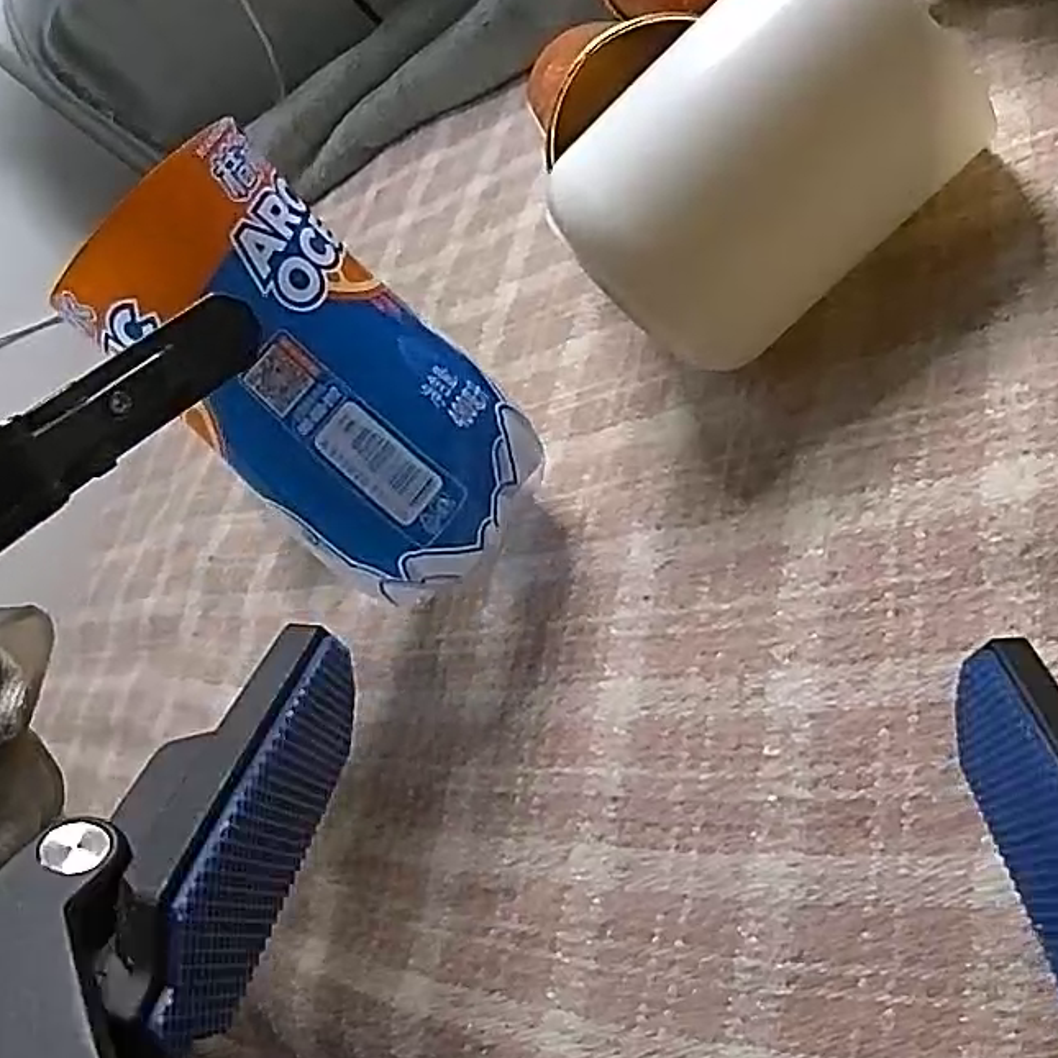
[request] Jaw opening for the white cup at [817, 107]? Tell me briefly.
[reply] Approximately 6.7cm.
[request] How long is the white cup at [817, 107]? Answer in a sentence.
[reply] It comes to about 9.4cm.
